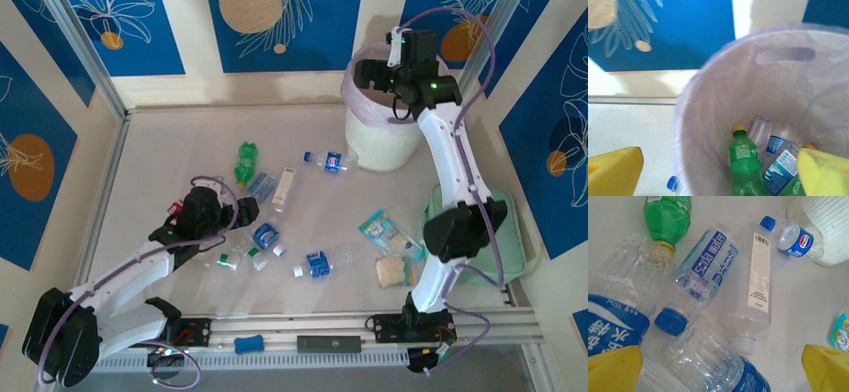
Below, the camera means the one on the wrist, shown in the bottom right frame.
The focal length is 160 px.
The blue cap located at column 768, row 223 appears at a camera distance of 31.1 centimeters.
The surface at column 605, row 263 appears at a camera distance of 14.3 centimeters.
The white-label bottle located at column 751, row 290 appears at a camera distance of 20.8 centimeters.
